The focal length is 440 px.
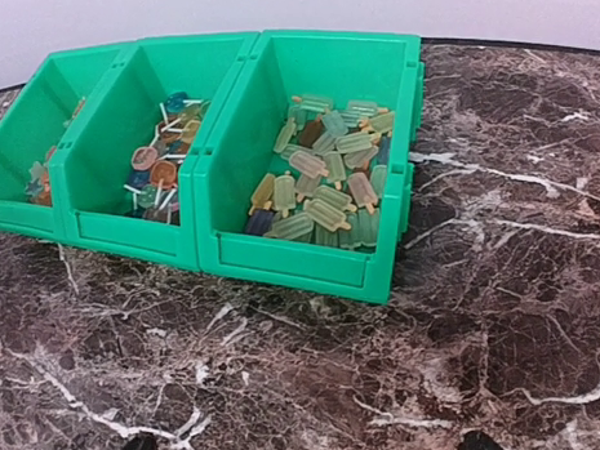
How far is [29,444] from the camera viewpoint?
0.26 m

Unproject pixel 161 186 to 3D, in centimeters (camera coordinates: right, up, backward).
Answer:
(-11.1, 3.1, -34.2)

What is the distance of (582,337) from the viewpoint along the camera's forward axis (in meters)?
0.24

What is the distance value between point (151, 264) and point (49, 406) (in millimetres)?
138

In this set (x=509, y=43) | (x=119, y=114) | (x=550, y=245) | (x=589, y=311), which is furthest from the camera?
(x=509, y=43)

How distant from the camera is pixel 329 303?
283mm

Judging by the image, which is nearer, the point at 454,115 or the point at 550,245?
the point at 550,245

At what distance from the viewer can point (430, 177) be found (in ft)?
1.05

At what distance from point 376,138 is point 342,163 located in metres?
0.03

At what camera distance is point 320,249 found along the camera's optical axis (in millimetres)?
254

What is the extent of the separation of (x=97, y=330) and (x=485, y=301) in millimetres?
277

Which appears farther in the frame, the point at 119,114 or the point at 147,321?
the point at 119,114

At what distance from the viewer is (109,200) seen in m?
0.34

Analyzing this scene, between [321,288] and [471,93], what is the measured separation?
227mm

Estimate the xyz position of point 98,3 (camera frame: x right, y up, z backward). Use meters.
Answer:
(-0.234, 0.258, -0.434)

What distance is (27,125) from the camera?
36.9 cm

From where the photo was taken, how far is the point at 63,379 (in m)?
0.29

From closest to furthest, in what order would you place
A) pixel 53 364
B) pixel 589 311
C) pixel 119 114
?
pixel 589 311, pixel 53 364, pixel 119 114

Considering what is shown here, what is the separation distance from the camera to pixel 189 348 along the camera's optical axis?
285 millimetres

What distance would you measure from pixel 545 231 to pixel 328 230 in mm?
154

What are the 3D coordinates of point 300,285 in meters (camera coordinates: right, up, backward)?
(0.000, -0.036, -0.263)

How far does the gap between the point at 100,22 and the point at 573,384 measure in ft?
1.91

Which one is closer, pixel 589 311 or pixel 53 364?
pixel 589 311
